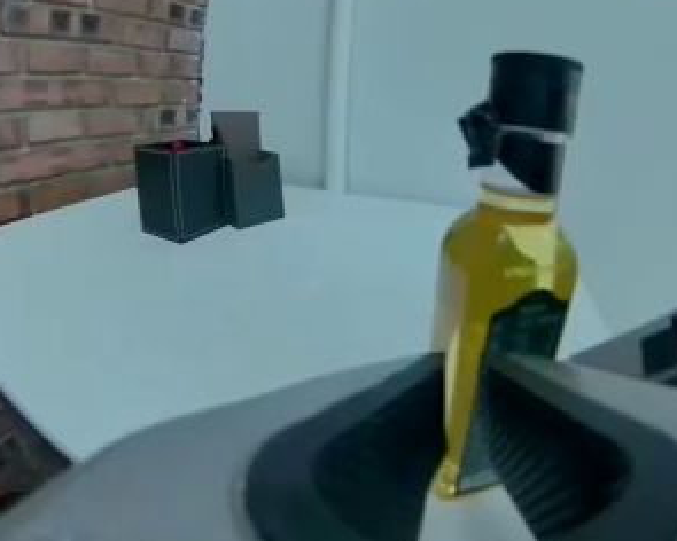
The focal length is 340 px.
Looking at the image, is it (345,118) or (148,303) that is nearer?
(148,303)

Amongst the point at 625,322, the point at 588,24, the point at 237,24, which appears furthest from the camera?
the point at 237,24

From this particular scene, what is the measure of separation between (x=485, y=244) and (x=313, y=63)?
655 mm

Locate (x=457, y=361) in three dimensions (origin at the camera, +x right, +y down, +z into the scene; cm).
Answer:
(4.5, 3.7, 13.2)

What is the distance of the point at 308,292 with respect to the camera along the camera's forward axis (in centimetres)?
35.8

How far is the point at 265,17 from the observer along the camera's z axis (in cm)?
62.3

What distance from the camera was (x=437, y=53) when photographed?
511 mm

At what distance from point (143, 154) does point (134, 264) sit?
136mm

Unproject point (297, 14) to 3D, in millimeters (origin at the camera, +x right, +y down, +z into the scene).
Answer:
(-113, -500, 591)

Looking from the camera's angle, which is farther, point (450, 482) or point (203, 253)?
point (203, 253)

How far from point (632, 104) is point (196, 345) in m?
0.69

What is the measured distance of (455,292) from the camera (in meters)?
0.12

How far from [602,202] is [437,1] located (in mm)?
483

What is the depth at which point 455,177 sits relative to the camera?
0.59 meters

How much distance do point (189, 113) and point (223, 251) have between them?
0.52 m

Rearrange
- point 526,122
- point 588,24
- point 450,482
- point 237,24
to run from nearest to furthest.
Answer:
point 526,122 → point 450,482 → point 588,24 → point 237,24

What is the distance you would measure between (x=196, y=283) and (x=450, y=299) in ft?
1.01

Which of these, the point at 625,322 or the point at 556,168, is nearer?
the point at 556,168

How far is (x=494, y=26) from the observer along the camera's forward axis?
0.45 m

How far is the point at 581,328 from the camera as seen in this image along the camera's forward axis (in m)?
0.26

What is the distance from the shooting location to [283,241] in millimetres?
464

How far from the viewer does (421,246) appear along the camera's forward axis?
1.478 feet

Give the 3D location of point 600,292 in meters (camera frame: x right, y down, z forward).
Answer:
(0.495, 0.067, 0.554)
